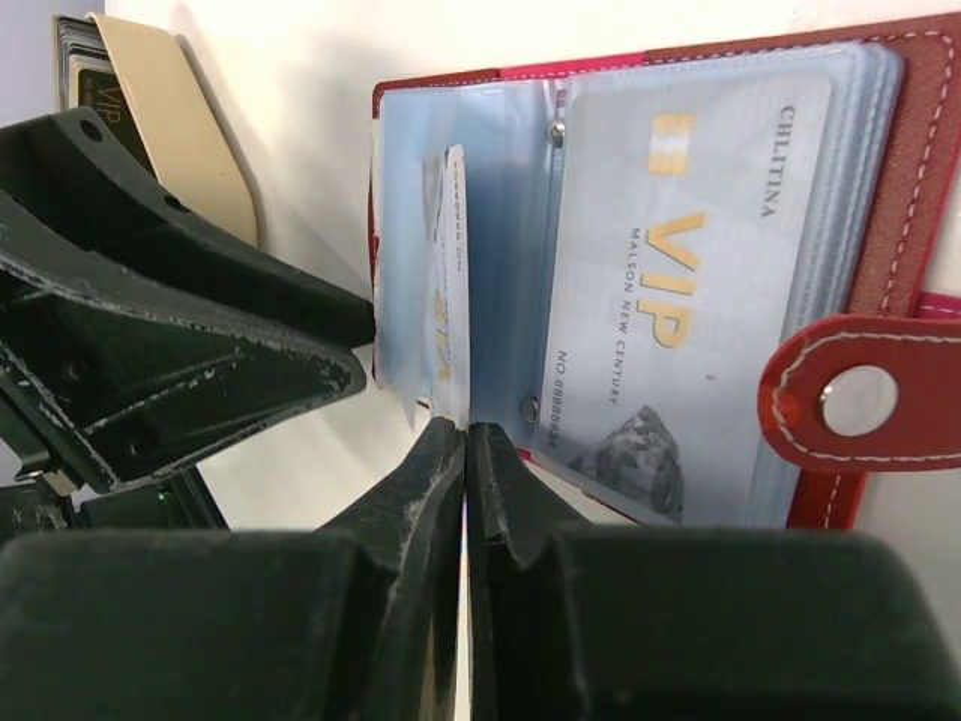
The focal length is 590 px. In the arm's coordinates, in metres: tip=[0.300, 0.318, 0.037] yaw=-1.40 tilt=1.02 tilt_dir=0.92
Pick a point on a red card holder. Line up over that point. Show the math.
Red card holder: pixel (916, 176)
Where the gripper would land: (501, 425)
Offset right in the image ≈ 0.083 m
Offset up in the image ≈ 0.058 m
Image right, in the arm's axes = (cos(yaw), sin(yaw)) = (cos(-1.40), sin(-1.40)) = (0.170, -0.985)
Image up, in the arm's axes = (-sin(yaw), cos(yaw)) = (0.985, 0.170)
Move = offset right × image right + offset up × image up = 0.083 × (0.170, -0.985) + 0.058 × (0.985, 0.170) = (0.071, -0.072) m
Target = tip + move = (0.300, 0.318) + (0.071, -0.072) = (0.371, 0.246) m
Distance to move = √(0.071² + (-0.072)²) = 0.101 m
Already lined up (within 0.02 m)? 0.101 ≥ 0.02, so no
